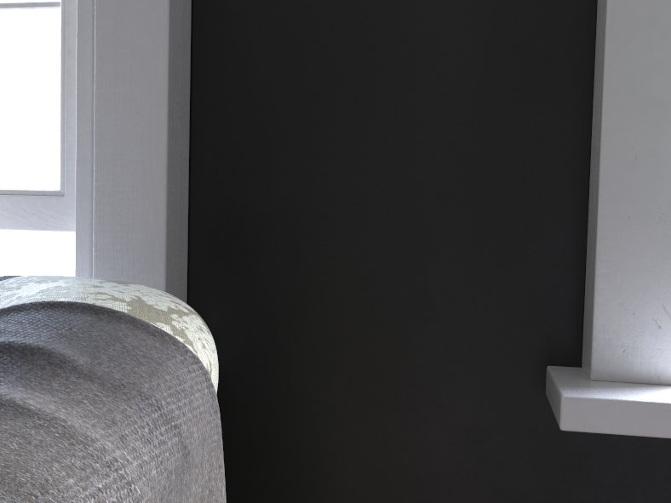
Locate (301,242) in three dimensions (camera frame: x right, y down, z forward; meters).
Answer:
(-0.08, -0.02, 1.80)

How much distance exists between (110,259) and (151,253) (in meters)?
0.10

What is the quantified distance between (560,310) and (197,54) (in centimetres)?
104

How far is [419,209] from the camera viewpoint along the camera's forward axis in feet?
5.71

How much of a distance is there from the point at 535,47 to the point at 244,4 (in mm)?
682

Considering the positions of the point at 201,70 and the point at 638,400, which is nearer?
the point at 638,400

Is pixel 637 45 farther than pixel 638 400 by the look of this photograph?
Yes

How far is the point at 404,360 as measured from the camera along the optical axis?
176 cm

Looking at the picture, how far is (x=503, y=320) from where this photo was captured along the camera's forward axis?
172 centimetres

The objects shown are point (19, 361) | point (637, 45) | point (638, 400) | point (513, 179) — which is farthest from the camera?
point (513, 179)

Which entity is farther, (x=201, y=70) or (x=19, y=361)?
(x=201, y=70)

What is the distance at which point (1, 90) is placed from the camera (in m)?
1.89

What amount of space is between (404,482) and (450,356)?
32cm

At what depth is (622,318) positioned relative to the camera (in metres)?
1.53

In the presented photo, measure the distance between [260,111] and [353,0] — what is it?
13.1 inches

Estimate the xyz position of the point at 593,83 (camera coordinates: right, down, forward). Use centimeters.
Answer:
(57, -37, 166)

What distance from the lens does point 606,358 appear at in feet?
5.07

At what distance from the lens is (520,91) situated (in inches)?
66.5

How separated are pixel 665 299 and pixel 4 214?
154cm

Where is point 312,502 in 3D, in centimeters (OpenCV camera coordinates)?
(-6, 61, 182)

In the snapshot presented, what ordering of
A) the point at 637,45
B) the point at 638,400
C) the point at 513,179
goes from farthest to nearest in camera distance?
the point at 513,179 → the point at 637,45 → the point at 638,400

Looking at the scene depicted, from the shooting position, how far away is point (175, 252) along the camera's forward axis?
5.80 feet

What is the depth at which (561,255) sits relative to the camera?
5.53ft
